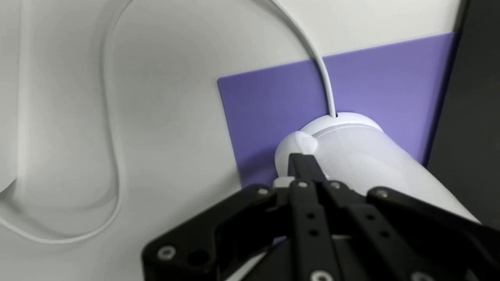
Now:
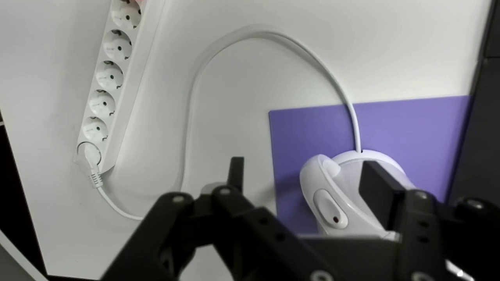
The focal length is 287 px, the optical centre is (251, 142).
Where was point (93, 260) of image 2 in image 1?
out of view
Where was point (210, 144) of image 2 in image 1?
[146, 133]
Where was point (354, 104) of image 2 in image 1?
[325, 58]
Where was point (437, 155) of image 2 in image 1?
[417, 108]
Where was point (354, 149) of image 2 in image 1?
[328, 113]
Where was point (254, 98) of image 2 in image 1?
[195, 64]
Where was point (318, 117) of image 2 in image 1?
[282, 80]
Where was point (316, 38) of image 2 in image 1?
out of view
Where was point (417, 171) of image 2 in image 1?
[396, 128]
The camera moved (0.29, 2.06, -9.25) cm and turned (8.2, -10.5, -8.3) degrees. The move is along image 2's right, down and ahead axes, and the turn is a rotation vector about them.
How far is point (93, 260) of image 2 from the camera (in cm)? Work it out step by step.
Same point in image 1: out of view, so can't triangulate
Depth ≈ 54.6 cm
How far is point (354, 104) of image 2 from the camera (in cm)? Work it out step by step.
Same point in image 1: (325, 58)
Lens distortion: small
Corrected for the turn = (325, 58) rotated by (-8.2, 10.5, 8.3) degrees = (390, 113)
Shift in x = 390 - 354 = 36 px
Pixels from centre = 390 - 251 = 139 px
Depth = (focal length * move right - pixels from centre * move ahead) / shift = (287 * 0.29 - 139 * (-9.25)) / 36 = (83.23 - (-1285.75)) / 36 = 1368.98 / 36 = 38.0 cm
